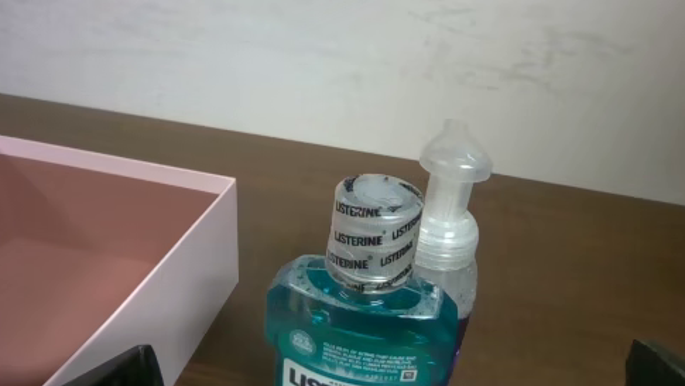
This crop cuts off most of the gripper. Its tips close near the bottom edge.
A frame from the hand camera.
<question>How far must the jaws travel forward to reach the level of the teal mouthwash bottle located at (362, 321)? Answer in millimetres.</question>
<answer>58mm</answer>
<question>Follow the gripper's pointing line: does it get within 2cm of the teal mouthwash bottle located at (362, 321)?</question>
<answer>no</answer>
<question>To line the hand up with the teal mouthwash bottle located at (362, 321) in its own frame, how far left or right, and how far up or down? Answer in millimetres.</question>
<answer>7mm left, 34mm down</answer>
